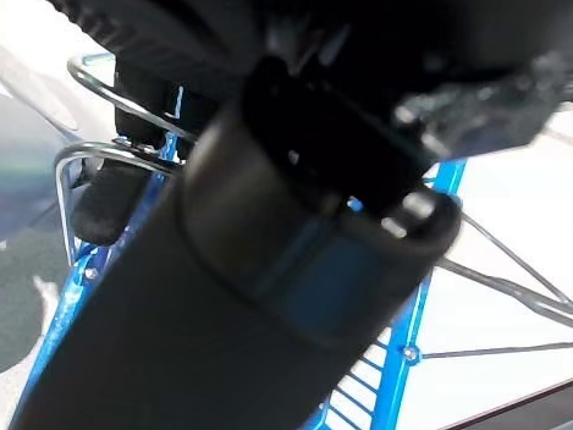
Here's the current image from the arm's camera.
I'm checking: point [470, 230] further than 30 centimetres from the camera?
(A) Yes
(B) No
A
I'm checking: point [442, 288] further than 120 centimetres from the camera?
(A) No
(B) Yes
A
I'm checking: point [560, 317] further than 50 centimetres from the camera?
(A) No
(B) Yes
B
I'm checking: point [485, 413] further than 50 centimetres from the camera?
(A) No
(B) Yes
B
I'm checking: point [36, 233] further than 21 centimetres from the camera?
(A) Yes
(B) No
A
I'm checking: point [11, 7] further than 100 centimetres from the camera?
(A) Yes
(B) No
B
